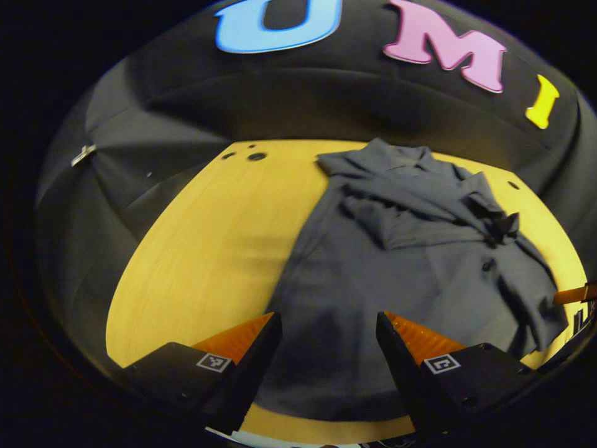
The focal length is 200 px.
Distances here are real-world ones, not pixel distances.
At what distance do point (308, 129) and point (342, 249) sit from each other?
43.9cm

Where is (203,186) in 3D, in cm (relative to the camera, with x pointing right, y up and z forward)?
(-21.3, 9.4, 40.2)

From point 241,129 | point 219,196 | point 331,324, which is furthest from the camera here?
point 241,129

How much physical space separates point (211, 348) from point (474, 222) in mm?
359

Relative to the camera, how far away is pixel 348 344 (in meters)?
0.155

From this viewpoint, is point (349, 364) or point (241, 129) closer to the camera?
point (349, 364)

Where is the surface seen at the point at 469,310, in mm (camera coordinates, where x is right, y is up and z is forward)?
(196, -117, 147)

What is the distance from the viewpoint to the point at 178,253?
263 millimetres

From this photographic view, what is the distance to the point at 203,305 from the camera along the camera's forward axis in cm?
20.0

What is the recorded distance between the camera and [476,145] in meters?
0.396

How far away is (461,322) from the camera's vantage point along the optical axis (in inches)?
5.54

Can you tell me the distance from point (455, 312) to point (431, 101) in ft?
1.751

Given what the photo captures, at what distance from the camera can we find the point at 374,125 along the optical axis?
45.7 centimetres

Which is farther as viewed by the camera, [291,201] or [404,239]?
[291,201]

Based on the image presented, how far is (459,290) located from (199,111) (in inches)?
29.58

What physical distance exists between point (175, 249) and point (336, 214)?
0.263 metres

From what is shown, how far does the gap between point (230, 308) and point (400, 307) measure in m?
0.188

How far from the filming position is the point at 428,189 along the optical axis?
28.1cm

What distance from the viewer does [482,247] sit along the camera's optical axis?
0.662 feet

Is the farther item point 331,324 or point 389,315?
point 331,324

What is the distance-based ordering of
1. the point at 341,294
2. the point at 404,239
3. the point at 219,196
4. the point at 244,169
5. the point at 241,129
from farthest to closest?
1. the point at 241,129
2. the point at 244,169
3. the point at 219,196
4. the point at 404,239
5. the point at 341,294

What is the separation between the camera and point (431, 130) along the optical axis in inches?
16.34

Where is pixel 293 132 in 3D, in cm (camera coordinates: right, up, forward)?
(-2.3, 30.6, 53.6)
